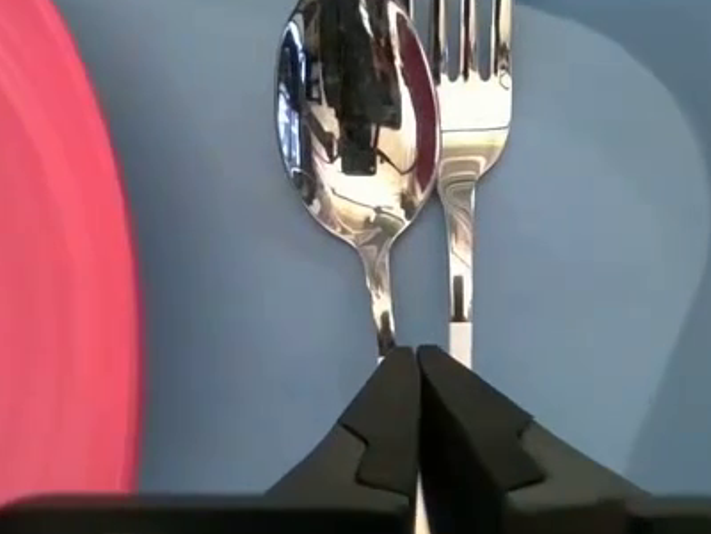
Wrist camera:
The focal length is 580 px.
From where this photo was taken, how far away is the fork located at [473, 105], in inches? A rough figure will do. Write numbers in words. Five inches.
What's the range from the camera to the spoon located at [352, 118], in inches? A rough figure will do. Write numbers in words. Five inches.
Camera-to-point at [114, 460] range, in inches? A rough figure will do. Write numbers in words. Five inches.
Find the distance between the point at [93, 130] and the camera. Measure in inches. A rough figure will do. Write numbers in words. Four inches.
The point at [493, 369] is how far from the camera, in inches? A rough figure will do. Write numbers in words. Five inches.
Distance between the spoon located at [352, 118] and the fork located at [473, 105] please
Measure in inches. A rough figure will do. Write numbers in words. One inch.
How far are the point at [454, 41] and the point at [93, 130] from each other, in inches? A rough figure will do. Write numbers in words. Three inches.
